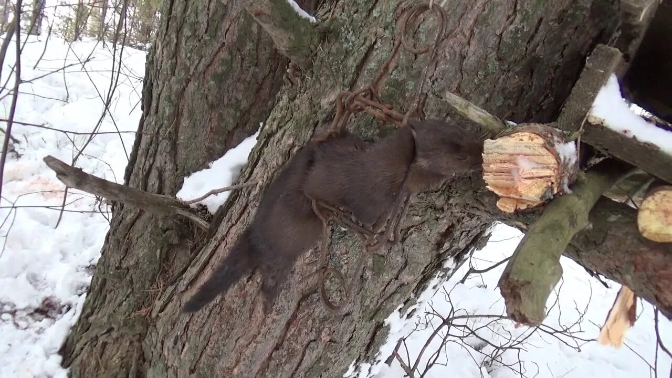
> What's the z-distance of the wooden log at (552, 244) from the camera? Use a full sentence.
Looking through the camera, the wooden log at (552, 244) is about 74.0 cm away.
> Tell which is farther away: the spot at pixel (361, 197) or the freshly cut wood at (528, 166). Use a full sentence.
Of the spot at pixel (361, 197) and the freshly cut wood at (528, 166), the camera is farther from the spot at pixel (361, 197).
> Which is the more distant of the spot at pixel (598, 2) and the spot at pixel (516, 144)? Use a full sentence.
Out of the spot at pixel (598, 2) and the spot at pixel (516, 144), the one further from the camera is the spot at pixel (598, 2).
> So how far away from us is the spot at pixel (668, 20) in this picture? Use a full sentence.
From the viewpoint of this photo, the spot at pixel (668, 20) is 95.9 cm away.
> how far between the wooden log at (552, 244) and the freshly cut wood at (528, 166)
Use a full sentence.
The estimated distance from the freshly cut wood at (528, 166) to the wooden log at (552, 244) is 13.6 cm.
